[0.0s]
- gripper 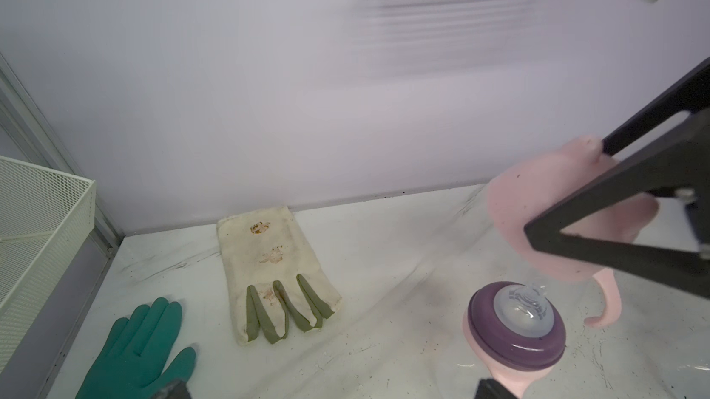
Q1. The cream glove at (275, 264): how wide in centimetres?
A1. 13.9

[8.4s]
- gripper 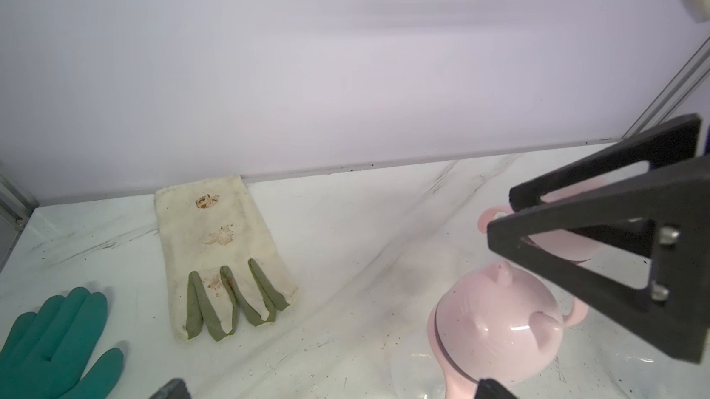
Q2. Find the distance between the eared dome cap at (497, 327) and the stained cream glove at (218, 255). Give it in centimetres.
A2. 32.8

